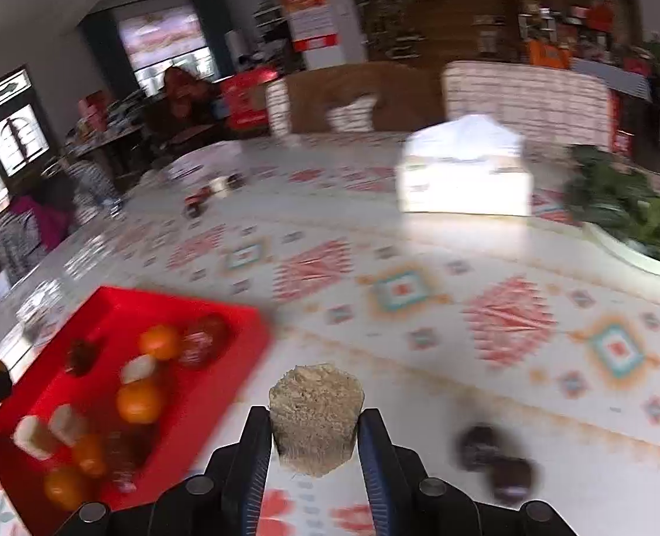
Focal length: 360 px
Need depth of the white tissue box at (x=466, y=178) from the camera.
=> 13.7 inches
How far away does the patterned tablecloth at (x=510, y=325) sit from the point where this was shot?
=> 9.6 inches
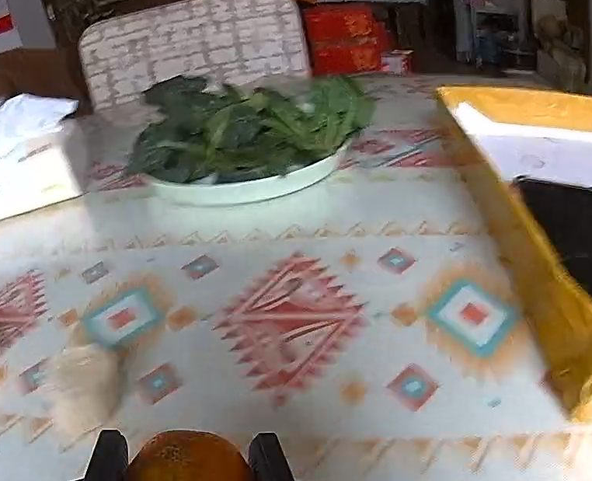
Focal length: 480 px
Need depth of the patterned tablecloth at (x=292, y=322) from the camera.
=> 9.2 inches
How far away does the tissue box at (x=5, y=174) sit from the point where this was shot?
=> 14.0 inches
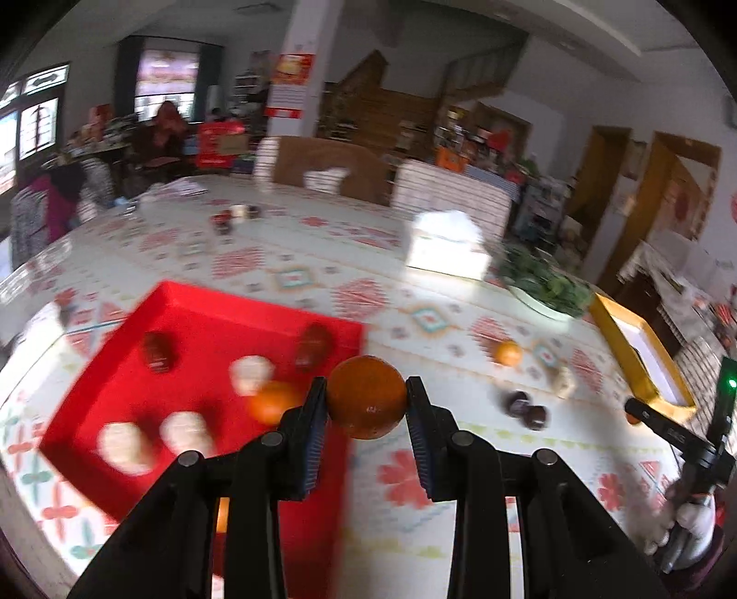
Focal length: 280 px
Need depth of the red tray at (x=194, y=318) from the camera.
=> 10.5 inches
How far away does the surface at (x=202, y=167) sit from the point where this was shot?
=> 85.5 inches
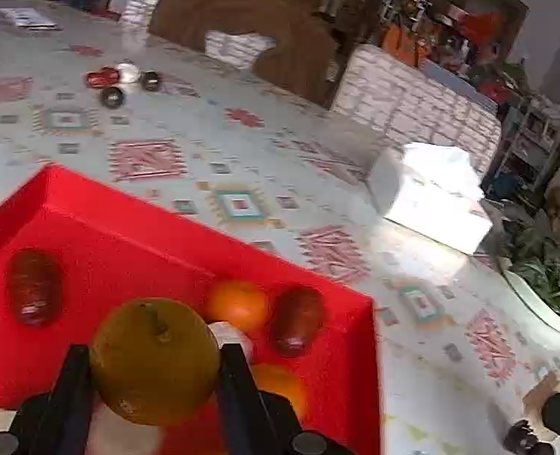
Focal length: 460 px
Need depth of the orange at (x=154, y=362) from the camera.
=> 3.9 inches
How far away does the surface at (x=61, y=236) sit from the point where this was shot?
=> 10.4 inches
